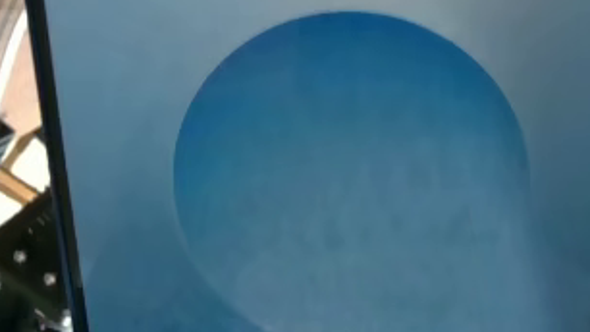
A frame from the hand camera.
- So how far is point (45, 263) from point (463, 165)? Report lengths in centimeters. A rough figure will do. Format: JSON
- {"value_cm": 34}
- Is point (463, 165) or point (45, 263) the nearer one? Format: JSON
- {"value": "point (463, 165)"}
- Point (442, 238) closer than 16cm to the lens? Format: JSON
- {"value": true}
- What's the length of the vector from point (282, 242) to point (442, 238)? Report lengths in centimeters. A rough figure will do. Format: JSON
- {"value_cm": 2}
- camera to point (282, 242) distance pls
Report lengths in centimeters. A rough figure will do. Format: JSON
- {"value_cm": 8}
- What's the range from the camera to point (135, 27)? Report lengths in centimeters. A rough figure will do. Format: JSON
- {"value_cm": 7}
- How far is point (403, 188) from me, looking through this camera? Report lengths in centimeters. A rough figure will do. Format: JSON
- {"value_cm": 8}
